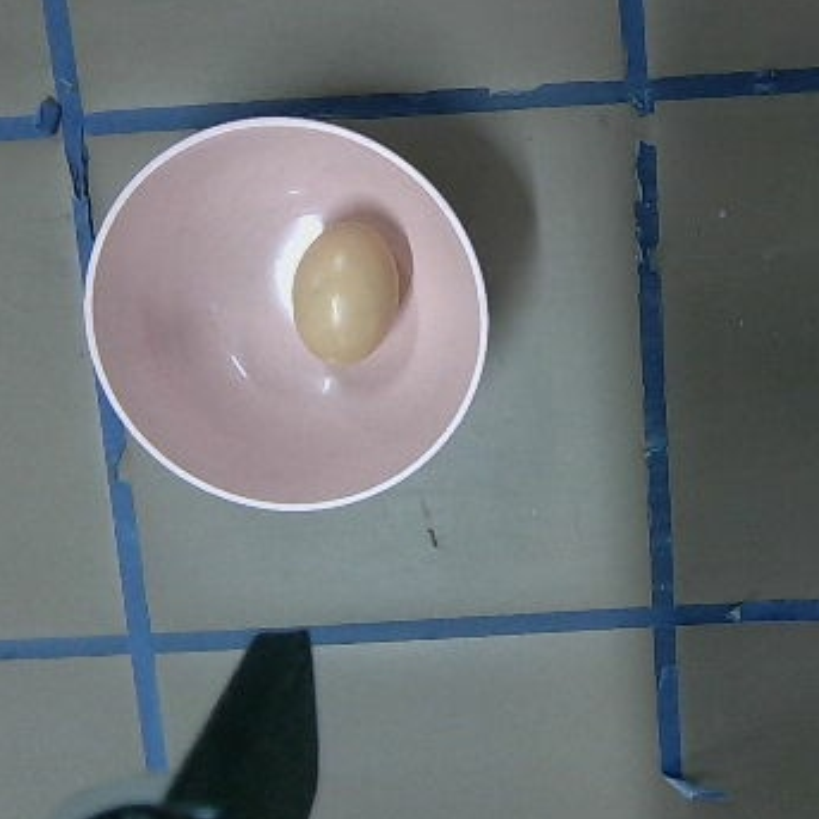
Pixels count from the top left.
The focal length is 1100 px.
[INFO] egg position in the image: column 342, row 292
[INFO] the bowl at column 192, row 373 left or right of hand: left
